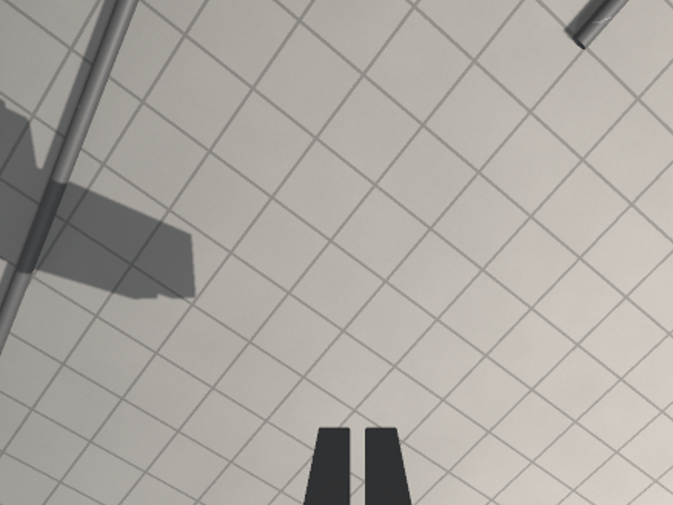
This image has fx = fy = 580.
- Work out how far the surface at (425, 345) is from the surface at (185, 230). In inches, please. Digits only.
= 3.2
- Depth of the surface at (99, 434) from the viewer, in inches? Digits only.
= 7.5
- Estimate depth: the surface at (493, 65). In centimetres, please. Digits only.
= 15.4
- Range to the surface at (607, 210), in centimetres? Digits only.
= 16.5
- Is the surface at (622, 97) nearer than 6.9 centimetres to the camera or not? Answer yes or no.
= No
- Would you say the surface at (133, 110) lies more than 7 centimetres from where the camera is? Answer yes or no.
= Yes
